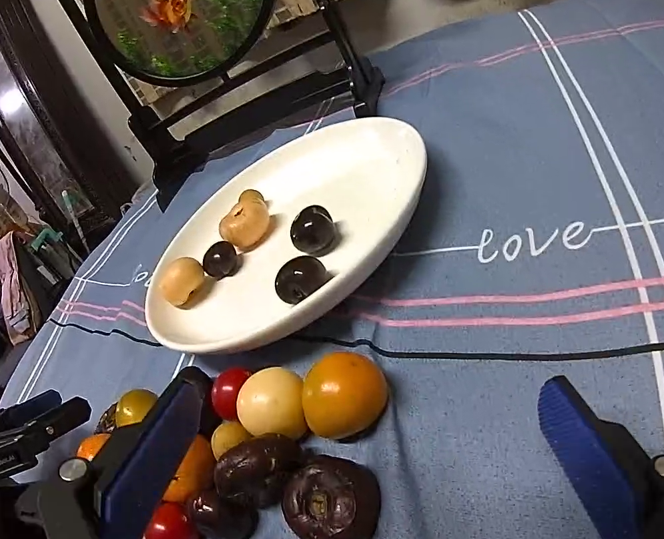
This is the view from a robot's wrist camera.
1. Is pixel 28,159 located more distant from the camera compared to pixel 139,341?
yep
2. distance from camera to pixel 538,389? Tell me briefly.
The camera is separated from pixel 538,389 by 15.1 cm.
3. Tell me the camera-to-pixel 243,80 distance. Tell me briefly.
Seen from the camera, pixel 243,80 lies at a depth of 49.6 cm.
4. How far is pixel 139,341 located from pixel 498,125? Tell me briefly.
A string stretched from pixel 139,341 to pixel 498,125 would measure 36.2 cm.
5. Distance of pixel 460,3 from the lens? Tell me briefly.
The distance between the lens and pixel 460,3 is 86.4 cm.
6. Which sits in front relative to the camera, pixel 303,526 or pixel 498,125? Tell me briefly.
Pixel 303,526 and pixel 498,125 differ in depth, and the closer of them is pixel 303,526.
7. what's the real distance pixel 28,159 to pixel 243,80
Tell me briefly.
The direct distance between pixel 28,159 and pixel 243,80 works out to 168.6 cm.
